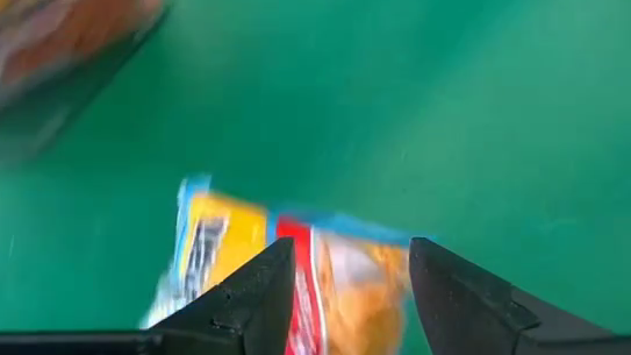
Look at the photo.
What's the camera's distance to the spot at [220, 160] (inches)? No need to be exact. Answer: Roughly 8 in.
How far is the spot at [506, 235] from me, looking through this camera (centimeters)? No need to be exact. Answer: The depth is 20 cm.
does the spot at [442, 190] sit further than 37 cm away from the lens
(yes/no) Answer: No.
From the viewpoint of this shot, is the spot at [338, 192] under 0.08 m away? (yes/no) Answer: No.
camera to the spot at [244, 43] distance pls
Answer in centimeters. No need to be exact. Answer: Somewhere near 23 cm.
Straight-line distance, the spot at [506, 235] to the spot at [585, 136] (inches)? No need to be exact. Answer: It comes to 3 in.
